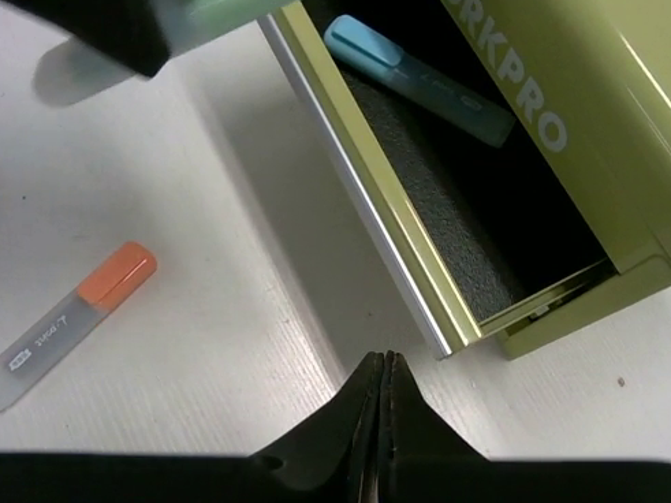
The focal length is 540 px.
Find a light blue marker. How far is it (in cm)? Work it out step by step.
Location: (414, 81)
Opposite edges: (327, 27), (507, 136)
Size in pixels = sqrt((507 - 327)**2 + (136 - 27)**2) = 210 px
True size ~ 11.7 cm
Distance = focal length * true size / size in pixels = 540 * 11.7 / 210 = 30.1 cm
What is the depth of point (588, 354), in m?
0.383
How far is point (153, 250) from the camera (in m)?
0.339
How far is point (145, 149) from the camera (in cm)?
35.6
